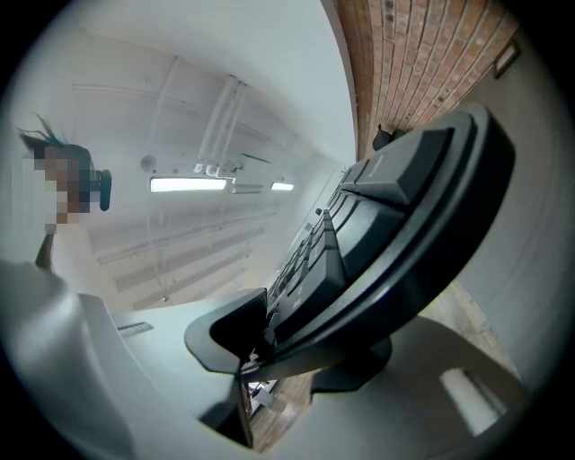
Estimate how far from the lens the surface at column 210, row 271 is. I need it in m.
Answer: 3.884 m
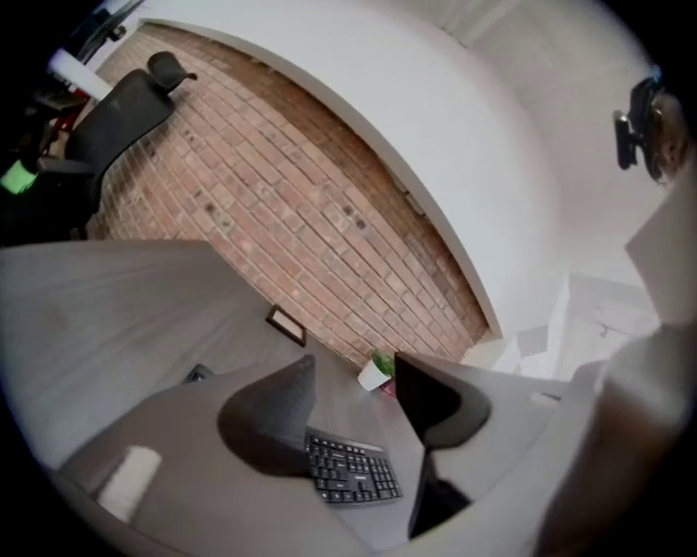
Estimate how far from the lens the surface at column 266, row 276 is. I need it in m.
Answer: 0.557 m
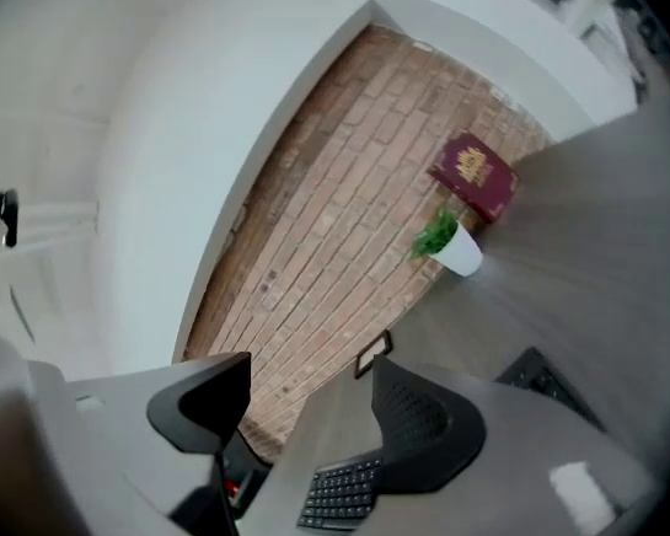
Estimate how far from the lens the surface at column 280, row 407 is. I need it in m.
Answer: 0.819 m
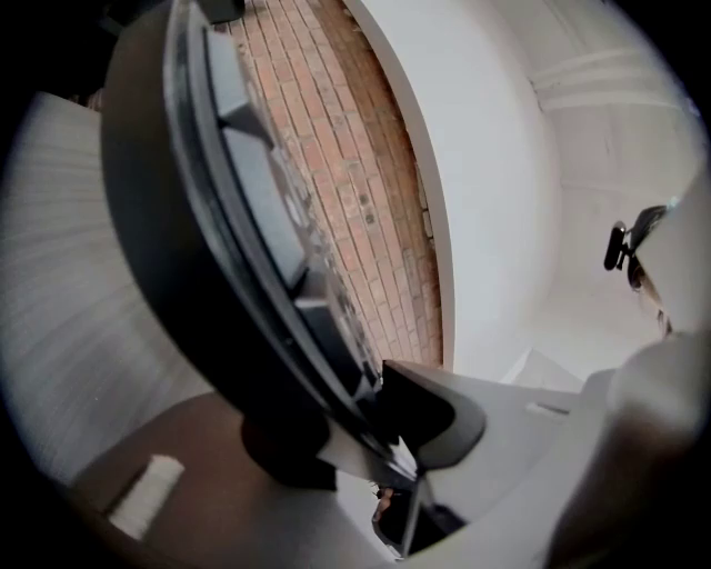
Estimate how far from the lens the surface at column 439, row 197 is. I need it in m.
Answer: 0.493 m
